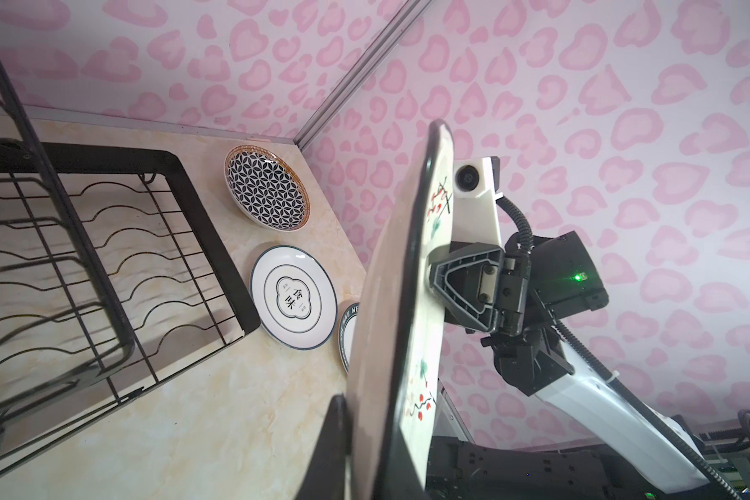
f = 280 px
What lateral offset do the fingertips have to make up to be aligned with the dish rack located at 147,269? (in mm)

292 millimeters to the left

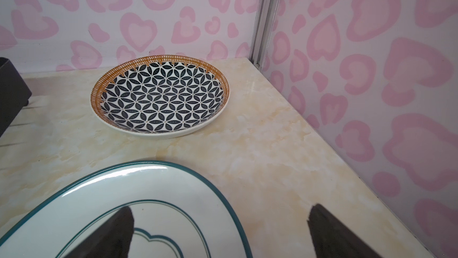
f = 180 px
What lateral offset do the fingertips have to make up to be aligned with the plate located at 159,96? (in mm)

106 millimeters to the left

